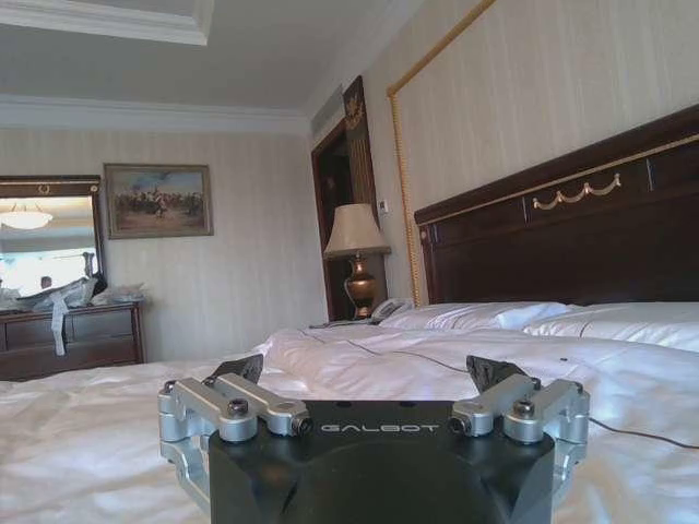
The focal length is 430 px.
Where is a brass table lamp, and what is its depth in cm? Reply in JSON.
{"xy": [355, 237], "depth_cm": 263.9}
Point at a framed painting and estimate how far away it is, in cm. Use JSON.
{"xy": [154, 201], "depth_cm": 353.5}
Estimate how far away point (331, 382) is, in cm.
85.3
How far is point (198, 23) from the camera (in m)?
2.755
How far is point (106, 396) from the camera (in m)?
1.090
